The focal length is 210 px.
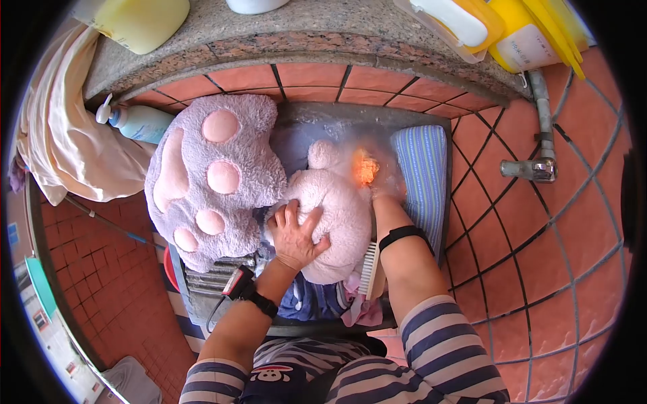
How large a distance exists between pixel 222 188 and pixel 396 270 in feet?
1.016

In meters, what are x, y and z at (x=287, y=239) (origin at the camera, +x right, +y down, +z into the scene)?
(-0.065, 0.073, 0.389)

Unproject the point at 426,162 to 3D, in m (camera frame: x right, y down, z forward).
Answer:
(0.208, -0.077, 0.367)

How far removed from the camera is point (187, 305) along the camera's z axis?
1.417 feet

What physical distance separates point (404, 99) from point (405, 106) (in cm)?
5.2

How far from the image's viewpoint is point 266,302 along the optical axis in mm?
331

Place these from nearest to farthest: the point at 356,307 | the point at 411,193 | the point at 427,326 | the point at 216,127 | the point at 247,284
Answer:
the point at 427,326 → the point at 216,127 → the point at 247,284 → the point at 411,193 → the point at 356,307

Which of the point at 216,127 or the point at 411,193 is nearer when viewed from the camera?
the point at 216,127

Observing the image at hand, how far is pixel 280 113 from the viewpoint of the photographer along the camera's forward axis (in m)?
0.383

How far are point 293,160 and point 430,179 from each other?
27.5cm

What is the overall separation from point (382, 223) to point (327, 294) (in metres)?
0.210

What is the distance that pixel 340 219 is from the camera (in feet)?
1.228

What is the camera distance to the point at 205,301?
420 millimetres

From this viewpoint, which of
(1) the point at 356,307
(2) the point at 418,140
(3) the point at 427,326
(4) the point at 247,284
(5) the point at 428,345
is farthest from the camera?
(1) the point at 356,307

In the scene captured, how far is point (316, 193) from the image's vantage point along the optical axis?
14.97 inches

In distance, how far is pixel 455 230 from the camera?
42.2 centimetres

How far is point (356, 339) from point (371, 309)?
14.5cm

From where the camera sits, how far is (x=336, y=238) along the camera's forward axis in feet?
1.289

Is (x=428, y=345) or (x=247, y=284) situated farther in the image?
(x=247, y=284)

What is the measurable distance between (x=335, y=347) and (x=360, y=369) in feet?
0.610

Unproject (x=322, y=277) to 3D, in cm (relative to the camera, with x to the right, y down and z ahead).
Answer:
(0.2, 15.9, 41.2)

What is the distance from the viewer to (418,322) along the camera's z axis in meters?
0.211
